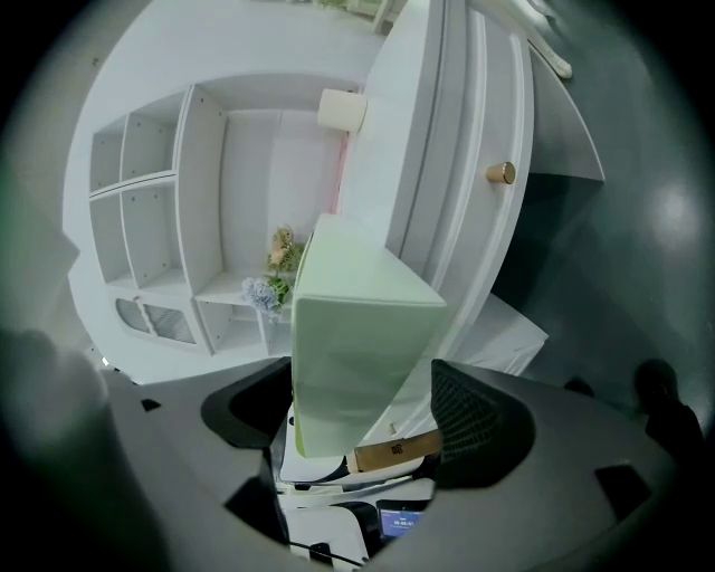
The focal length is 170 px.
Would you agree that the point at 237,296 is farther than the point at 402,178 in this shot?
Yes

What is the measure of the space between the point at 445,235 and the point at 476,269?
0.064 m

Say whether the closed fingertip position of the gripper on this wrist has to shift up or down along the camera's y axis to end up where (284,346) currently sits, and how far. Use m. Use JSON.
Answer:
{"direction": "down", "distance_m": 0.230}

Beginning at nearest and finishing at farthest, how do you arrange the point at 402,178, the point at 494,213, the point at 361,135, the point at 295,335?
the point at 295,335 → the point at 402,178 → the point at 494,213 → the point at 361,135

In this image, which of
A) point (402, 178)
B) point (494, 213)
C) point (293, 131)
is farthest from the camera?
point (293, 131)

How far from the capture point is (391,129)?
126 millimetres

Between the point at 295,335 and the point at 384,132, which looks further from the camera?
the point at 384,132

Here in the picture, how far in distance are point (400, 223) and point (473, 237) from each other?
0.082 metres

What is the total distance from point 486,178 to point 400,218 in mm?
97

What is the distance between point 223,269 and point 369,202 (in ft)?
2.583

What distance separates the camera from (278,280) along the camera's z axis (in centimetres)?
48.9

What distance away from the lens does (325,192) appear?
0.615m

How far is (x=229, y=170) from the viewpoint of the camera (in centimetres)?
49.9

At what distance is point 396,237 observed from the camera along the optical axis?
0.423ft

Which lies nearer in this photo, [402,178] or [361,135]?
[402,178]

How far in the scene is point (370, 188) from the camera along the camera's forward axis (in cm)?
18.5

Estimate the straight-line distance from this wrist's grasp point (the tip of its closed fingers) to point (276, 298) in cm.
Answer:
43.7

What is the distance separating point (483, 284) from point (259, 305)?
529 mm

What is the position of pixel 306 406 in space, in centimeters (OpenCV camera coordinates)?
(-2.7, 6.4, 7.5)

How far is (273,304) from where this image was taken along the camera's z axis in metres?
0.468

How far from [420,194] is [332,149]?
0.631m

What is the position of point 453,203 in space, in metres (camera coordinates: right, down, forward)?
(0.082, -0.069, 0.130)

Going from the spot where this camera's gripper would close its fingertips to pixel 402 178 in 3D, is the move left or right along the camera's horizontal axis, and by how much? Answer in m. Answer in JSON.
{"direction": "right", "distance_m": 0.038}

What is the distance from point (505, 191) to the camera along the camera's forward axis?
12.9 cm

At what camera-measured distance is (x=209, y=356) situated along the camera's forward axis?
1.827 feet

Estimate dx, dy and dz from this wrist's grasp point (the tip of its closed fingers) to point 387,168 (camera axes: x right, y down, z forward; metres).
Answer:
(0.032, -0.155, 0.027)

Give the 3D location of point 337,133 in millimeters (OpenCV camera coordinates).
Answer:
(-81, -564, 518)
